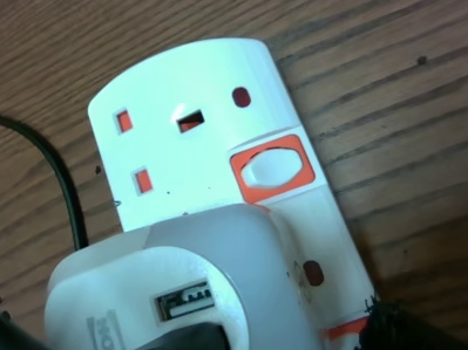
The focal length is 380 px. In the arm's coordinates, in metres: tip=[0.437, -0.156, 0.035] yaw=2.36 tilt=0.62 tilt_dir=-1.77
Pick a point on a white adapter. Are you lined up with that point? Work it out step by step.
White adapter: at (205, 148)
Where the gripper would land if lowered vertically: (182, 320)
Gap right in the image ≈ -0.001 m
Gap up in the image ≈ 0.047 m
Image right, in the arm's axes = (cos(yaw), sin(yaw)) = (cos(2.36), sin(2.36)) = (-0.710, 0.704)
Image up, in the arm's axes = (-sin(yaw), cos(yaw)) = (-0.704, -0.710)
Move = gap right * image right + gap up * image up = -0.001 * (-0.710, 0.704) + 0.047 * (-0.704, -0.710) = (-0.032, -0.034) m
Goal = tip + move = (0.437, -0.156) + (-0.032, -0.034) = (0.405, -0.190) m
Length of the move = sqrt((-0.032)^2 + (-0.034)^2) = 0.047 m
Lined up (within 0.02 m)? 0.047 >= 0.02, so no
